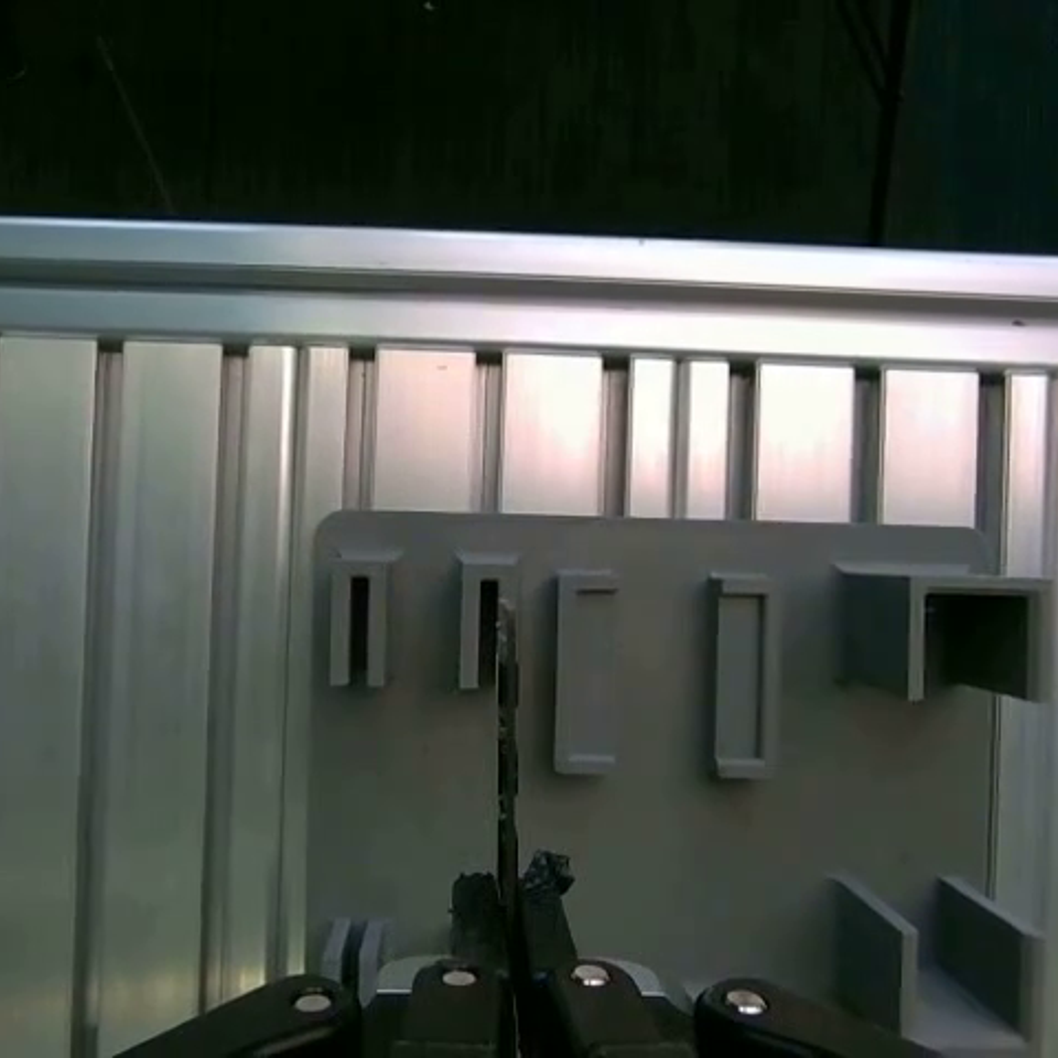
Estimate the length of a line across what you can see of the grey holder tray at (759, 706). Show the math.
Actual span ≈ 20.7 cm
Edges: (311, 770), (987, 792)
Span in the image = √((987 - 311)² + (792 - 770)²) = 676 px
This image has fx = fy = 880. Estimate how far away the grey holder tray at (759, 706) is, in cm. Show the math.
Depth = focal length × actual span / span in the image = 880 × 20.7 / 676 = 26.9 cm
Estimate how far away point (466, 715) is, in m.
0.264
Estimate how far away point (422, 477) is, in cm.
27.0
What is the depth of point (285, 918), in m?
0.269
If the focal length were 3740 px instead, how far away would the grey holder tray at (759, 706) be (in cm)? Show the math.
Depth = focal length × actual span / span in the image = 3740 × 20.7 / 676 = 114.5 cm
